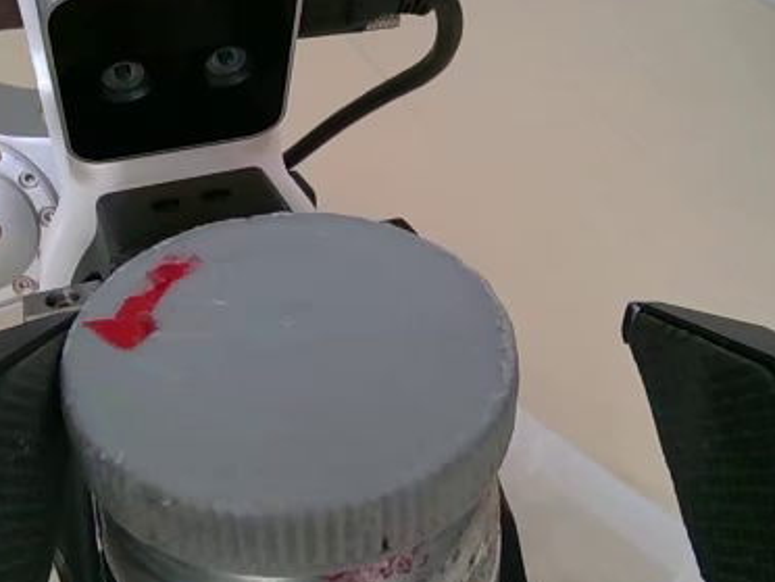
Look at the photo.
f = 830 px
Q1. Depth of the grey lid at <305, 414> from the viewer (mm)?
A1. 77 mm

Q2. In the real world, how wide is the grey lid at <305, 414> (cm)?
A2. 4.4 cm

